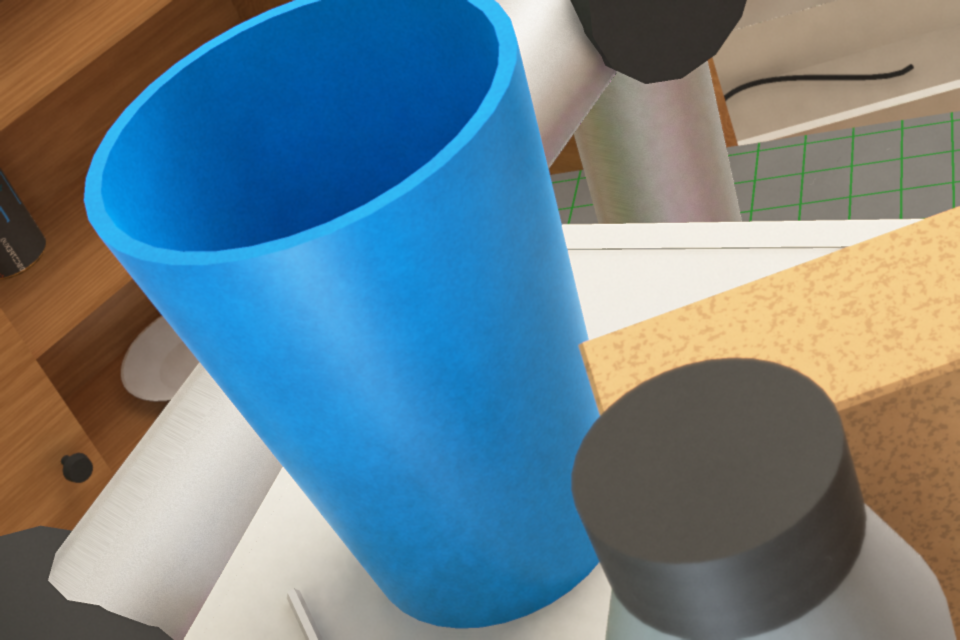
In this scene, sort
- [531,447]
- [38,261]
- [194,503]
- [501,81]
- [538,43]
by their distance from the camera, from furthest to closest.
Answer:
1. [38,261]
2. [538,43]
3. [194,503]
4. [531,447]
5. [501,81]

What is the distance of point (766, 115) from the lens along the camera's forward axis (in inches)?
74.19

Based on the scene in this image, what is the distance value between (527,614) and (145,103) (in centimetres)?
11.7

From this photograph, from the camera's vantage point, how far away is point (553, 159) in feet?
2.05

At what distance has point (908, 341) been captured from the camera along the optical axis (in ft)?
0.74

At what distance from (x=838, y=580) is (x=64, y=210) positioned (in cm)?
157.3

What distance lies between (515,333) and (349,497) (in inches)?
1.72

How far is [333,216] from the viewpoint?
328mm

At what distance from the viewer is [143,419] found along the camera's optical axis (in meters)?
1.72

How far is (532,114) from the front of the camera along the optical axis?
0.28 m

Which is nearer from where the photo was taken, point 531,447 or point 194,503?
point 531,447

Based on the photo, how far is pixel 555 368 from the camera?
0.29 metres

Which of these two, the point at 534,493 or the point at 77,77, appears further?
the point at 77,77

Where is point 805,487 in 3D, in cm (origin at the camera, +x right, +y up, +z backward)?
(3.4, -1.7, -17.7)

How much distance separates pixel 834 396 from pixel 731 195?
19.14 inches

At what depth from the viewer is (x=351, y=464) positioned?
0.945 ft

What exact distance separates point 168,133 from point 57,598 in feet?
0.91

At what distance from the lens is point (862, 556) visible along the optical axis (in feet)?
0.61

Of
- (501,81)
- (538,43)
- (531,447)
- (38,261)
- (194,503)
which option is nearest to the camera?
(501,81)

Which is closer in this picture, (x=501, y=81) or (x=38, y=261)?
(x=501, y=81)

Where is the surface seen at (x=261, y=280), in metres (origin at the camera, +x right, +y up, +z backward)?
(-0.033, 0.006, -0.255)

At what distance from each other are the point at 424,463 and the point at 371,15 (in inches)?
3.20

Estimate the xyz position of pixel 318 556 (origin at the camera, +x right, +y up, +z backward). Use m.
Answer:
(-0.033, -0.049, -0.352)
